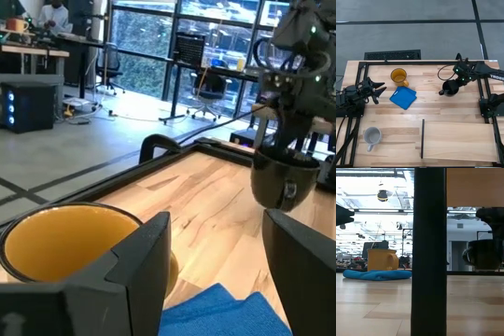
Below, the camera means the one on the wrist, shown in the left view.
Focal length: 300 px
tcp to the yellow mug seen at column 68, row 244 along the approach axis, how far
In cm, please. Digits only.
14.5
How far do I shift left or right to line up with the yellow mug seen at column 68, row 244 in cm? Digits only. Count right as positive.
-12.2
